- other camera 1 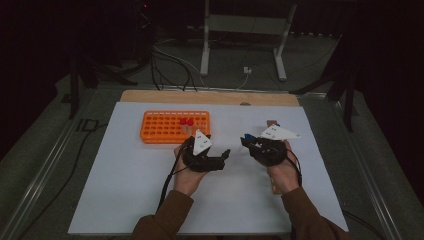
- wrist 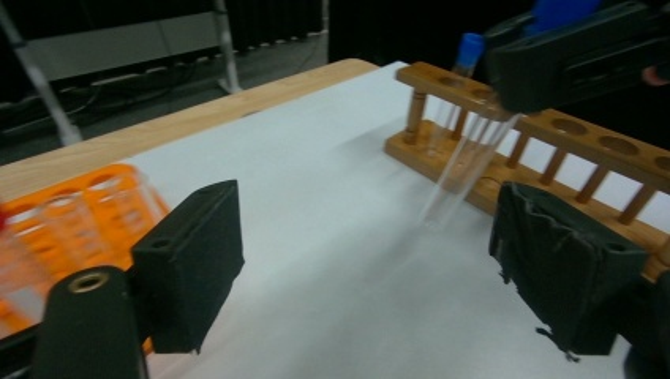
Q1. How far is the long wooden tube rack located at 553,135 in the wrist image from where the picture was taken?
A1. 22.0cm.

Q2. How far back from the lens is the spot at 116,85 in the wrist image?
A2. 180.5cm.

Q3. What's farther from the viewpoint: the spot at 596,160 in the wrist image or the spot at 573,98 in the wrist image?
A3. The spot at 596,160 in the wrist image.

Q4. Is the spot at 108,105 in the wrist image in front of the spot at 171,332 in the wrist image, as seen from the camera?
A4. No.

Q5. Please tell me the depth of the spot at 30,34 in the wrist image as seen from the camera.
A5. 136.6cm.

